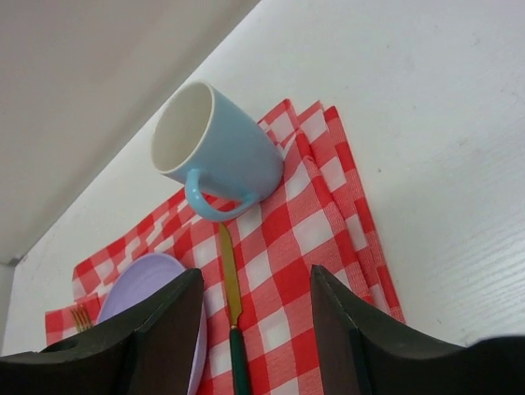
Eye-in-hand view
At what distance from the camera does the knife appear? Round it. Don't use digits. twenty-nine centimetres
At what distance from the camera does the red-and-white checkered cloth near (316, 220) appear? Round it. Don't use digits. thirty centimetres
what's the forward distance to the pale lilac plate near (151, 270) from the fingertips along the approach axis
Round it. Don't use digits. fifteen centimetres
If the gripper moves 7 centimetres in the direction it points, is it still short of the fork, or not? yep
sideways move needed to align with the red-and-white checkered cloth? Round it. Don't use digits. four centimetres right
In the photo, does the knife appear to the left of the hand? yep
